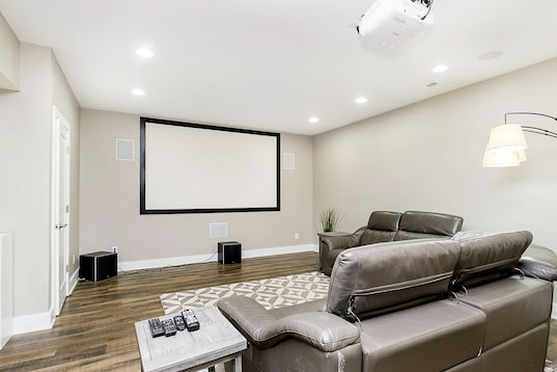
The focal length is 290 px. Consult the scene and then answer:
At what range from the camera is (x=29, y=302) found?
2758mm

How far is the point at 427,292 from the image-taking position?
1525mm

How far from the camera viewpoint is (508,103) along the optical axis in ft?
11.4

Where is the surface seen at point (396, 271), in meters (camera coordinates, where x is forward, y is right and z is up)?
(1.33, 0.54, -0.39)

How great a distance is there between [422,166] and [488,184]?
95 cm

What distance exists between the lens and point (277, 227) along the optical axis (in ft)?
21.3

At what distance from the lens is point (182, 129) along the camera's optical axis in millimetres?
5562

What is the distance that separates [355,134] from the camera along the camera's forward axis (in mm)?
5753

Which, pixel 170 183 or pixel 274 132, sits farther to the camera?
pixel 274 132

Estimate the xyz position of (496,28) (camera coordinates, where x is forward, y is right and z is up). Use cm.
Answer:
(257, 190, 137)

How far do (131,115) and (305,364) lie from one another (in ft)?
17.0

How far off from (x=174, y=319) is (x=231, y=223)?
447 centimetres

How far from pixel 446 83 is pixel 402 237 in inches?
83.6

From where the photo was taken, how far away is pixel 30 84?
2.81 meters

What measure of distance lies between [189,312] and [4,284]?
207 cm

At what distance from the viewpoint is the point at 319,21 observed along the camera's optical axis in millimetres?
2460

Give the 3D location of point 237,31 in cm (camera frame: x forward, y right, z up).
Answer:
(262, -37, 136)

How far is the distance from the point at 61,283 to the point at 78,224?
1.41 metres

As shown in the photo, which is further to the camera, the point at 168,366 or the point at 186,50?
the point at 186,50

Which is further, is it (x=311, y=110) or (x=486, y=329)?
(x=311, y=110)

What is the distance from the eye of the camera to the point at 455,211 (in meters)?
4.01

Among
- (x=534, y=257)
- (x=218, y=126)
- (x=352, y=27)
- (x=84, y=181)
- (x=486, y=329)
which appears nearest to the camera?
(x=486, y=329)

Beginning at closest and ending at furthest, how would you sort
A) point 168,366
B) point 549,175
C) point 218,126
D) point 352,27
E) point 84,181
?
point 168,366 < point 352,27 < point 549,175 < point 84,181 < point 218,126
